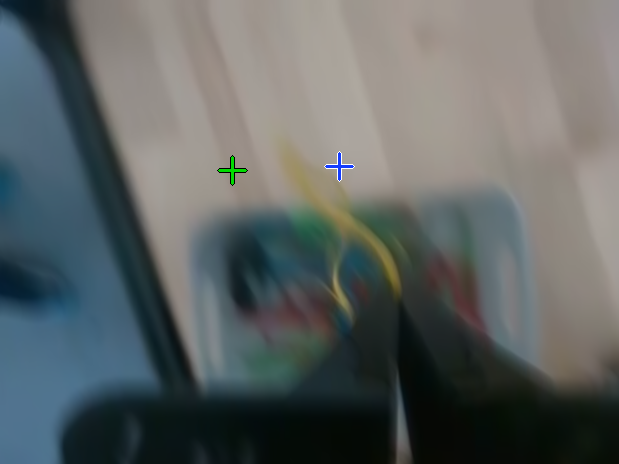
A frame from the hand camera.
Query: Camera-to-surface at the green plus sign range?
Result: Measured from the camera, the surface at the green plus sign is 0.317 metres away.
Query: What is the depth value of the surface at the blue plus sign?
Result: The depth of the surface at the blue plus sign is 0.312 metres.
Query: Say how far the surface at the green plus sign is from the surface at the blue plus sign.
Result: The actual distance between the surface at the green plus sign and the surface at the blue plus sign is close to 0.079 metres.
